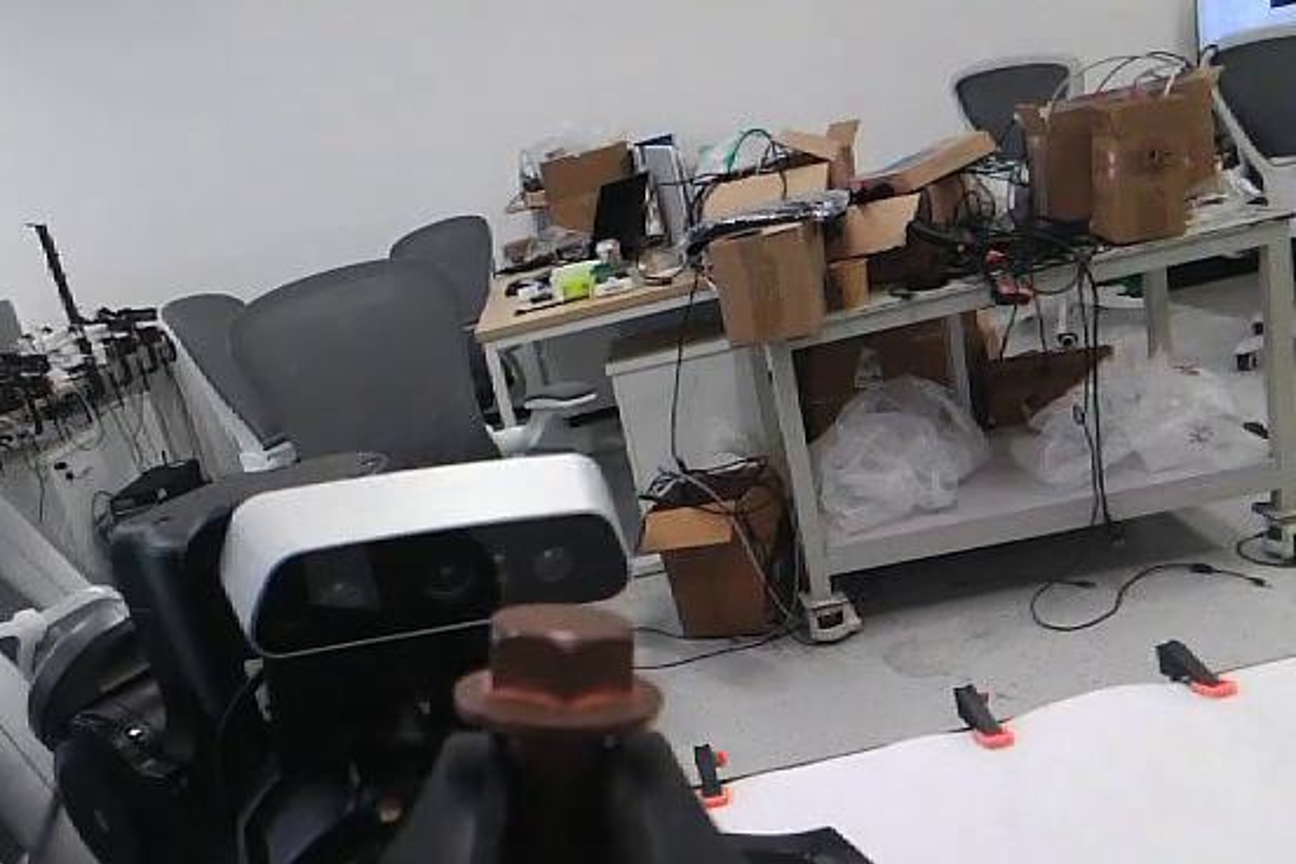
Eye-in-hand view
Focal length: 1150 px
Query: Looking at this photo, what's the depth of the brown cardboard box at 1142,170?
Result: Looks like 2162 millimetres.
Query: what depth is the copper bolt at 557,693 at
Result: Around 107 millimetres.
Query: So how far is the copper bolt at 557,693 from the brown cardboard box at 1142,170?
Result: Around 2419 millimetres, point to point.
